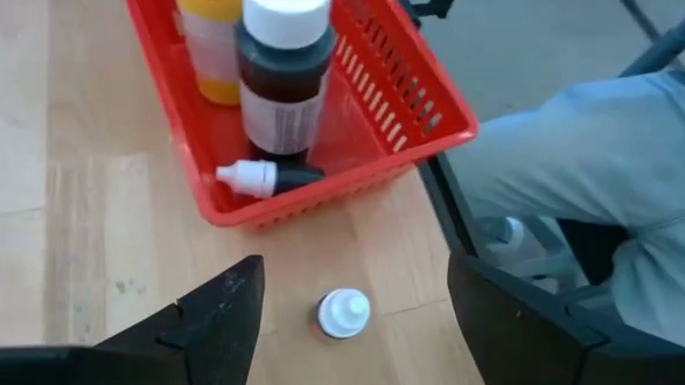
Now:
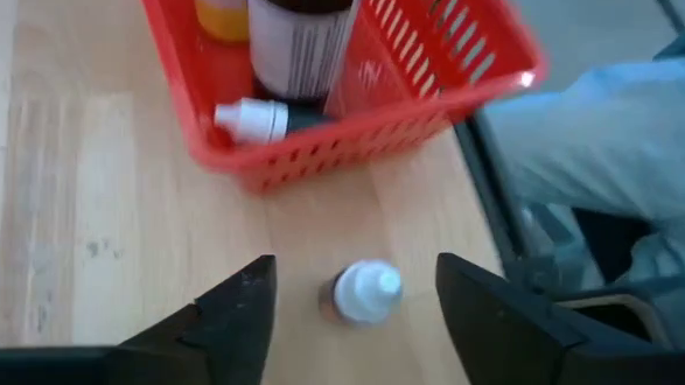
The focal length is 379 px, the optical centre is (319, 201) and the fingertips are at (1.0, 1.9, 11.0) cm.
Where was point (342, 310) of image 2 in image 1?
[325, 328]
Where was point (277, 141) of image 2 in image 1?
[267, 193]
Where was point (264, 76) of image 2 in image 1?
[255, 139]
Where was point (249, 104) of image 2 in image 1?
[243, 165]
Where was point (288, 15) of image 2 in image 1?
[271, 101]
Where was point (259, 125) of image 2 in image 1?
[253, 180]
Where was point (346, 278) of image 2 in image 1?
[326, 303]
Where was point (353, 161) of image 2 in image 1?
[332, 201]
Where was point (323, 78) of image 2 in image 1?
[303, 139]
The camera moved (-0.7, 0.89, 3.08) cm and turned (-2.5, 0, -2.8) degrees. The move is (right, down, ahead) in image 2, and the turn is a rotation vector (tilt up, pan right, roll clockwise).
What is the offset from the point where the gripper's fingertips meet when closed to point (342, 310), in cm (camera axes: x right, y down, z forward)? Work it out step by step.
Same point in image 1: (325, 328)
Lens distortion: small
Corrected for the turn = (325, 328) rotated by (2.5, 0, 2.8) degrees = (319, 310)
Disparity in x = 319 - 342 = -23 px
Pixels from centre = 319 - 319 = 0 px
Depth = (focal length * move right - pixels from centre * move ahead) / disparity = (379 * (-0.7) - 0 * 3.08) / (-23) = (-265.3 - 0) / (-23) = -265.3 / (-23) = 11.5 cm
Right of the camera = (x - centre x) * depth / focal length = (342 - 319) * 11.5 / 379 = 0.7 cm
Down from the camera = (y - centre y) * depth / focal length = (310 - 201) * 11.5 / 379 = 3.3 cm
Offset = (right, down, depth) - fingertips = (0.7, 3.3, 11.5) - (1.0, 1.9, 11.0) = (-0.3, 1.4, 0.5) cm
Between the fingers? maybe
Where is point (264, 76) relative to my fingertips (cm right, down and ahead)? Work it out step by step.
Same point in image 1: (255, 139)
Lens distortion: small
Corrected for the turn = (255, 139) rotated by (2.5, 0, 2.8) degrees = (258, 119)
Disparity in y = 119 - 76 = 43 px
Pixels from centre = 119 - 201 = -82 px
Depth = (focal length * move down - pixels from centre * move ahead) / disparity = (379 * 0.89 - (-82) * 3.08) / 43 = (337.31 - (-252.56)) / 43 = 589.87 / 43 = 13.7 cm
Right of the camera = (x - centre x) * depth / focal length = (264 - 319) * 13.7 / 379 = -2.0 cm
Down from the camera = (y - centre y) * depth / focal length = (76 - 201) * 13.7 / 379 = -4.5 cm
Offset = (right, down, depth) - fingertips = (-2.0, -4.5, 13.7) - (1.0, 1.9, 11.0) = (-3.0, -6.4, 2.7) cm
Between the fingers? no
